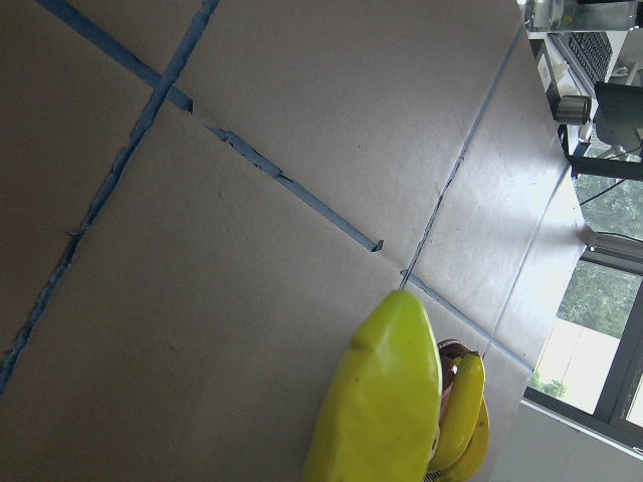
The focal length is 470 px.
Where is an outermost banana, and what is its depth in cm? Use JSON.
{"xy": [465, 401], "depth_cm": 62.3}
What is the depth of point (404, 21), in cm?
46.9
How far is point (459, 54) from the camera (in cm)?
56.0
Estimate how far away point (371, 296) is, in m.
0.557
